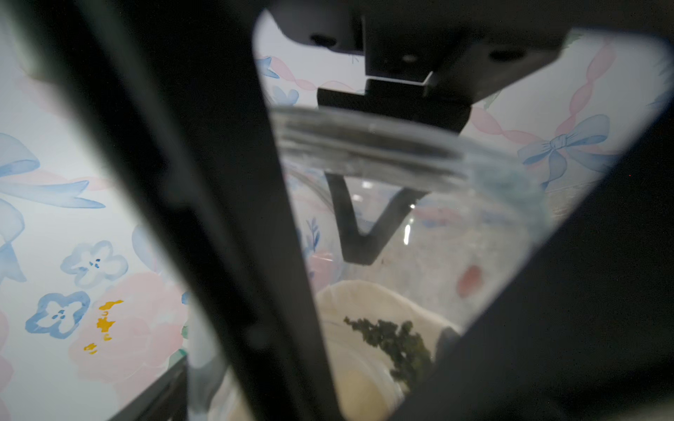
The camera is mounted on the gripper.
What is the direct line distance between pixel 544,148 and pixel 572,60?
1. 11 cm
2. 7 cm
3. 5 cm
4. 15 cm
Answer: 4.
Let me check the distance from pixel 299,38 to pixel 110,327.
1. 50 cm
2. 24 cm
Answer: 1.
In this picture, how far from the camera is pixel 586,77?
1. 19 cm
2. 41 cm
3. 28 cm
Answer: 2.
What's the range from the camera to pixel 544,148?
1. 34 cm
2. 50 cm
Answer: 2.
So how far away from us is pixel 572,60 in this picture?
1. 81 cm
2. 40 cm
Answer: 2.
